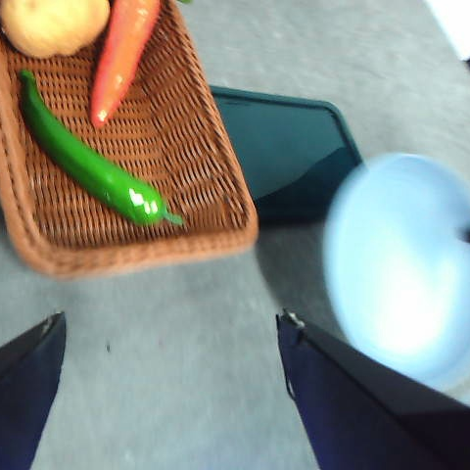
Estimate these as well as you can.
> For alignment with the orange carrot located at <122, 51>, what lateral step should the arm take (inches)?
1.7 to the left
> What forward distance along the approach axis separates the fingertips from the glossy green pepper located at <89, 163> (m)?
0.219
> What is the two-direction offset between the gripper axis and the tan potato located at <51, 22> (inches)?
3.7 to the left / 4.1 up
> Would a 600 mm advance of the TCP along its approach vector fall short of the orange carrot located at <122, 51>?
No.
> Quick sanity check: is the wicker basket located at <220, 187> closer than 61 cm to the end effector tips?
Yes.
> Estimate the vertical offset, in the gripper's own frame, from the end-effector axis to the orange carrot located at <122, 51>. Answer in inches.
3.4 up
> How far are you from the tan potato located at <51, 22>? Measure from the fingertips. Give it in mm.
299
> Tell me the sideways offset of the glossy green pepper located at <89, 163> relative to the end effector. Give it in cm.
6.3 to the left
